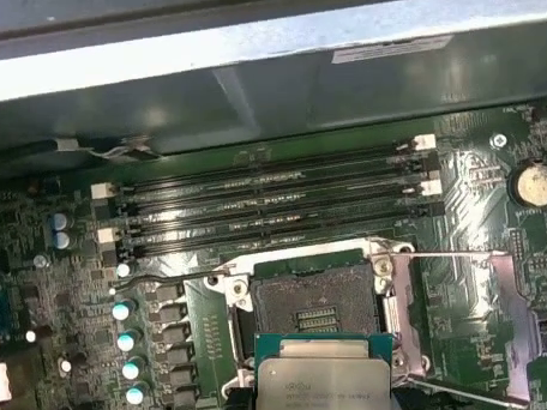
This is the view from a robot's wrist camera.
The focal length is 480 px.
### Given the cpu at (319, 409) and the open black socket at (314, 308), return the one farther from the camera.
the open black socket

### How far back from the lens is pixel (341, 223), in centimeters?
22.8 centimeters

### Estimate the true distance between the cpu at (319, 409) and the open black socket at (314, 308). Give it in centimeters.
8.0 centimeters

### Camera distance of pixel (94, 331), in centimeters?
23.5 centimeters

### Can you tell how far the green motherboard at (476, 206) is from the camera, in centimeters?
22.7 centimeters

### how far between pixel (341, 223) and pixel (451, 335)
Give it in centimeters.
7.8 centimeters

